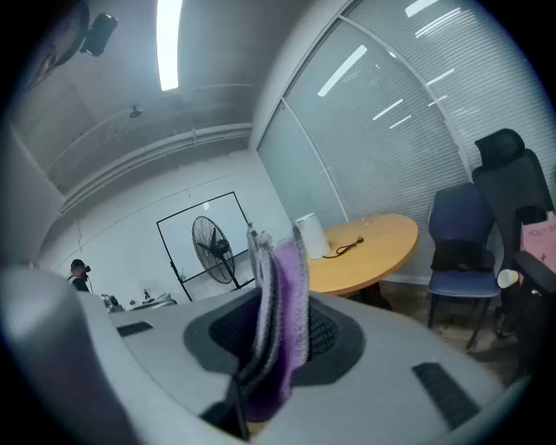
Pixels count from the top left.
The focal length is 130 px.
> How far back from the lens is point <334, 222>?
1.460 metres
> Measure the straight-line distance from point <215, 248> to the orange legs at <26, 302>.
not visible
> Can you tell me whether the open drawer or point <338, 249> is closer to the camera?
no open drawer visible
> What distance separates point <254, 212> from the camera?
2.272 metres
